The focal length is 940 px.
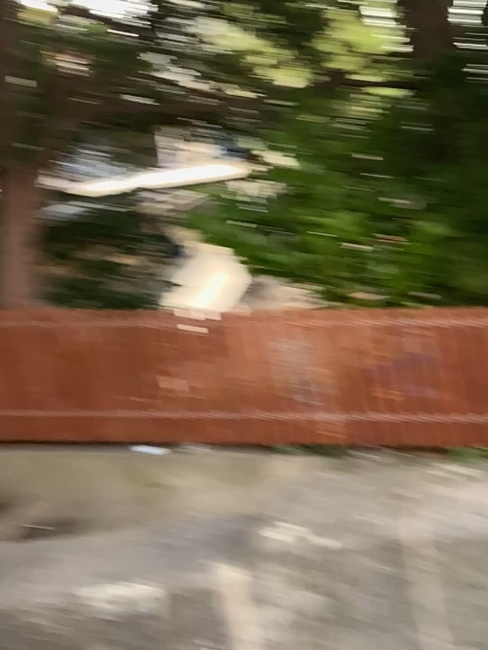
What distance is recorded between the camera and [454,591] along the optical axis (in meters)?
2.16

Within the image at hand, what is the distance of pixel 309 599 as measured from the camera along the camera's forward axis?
2.27 meters

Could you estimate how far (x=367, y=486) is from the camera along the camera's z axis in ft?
7.89

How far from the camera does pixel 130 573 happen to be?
2422mm

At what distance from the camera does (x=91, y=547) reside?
2638mm

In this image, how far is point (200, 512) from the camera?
8.65ft

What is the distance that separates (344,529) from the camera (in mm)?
2262
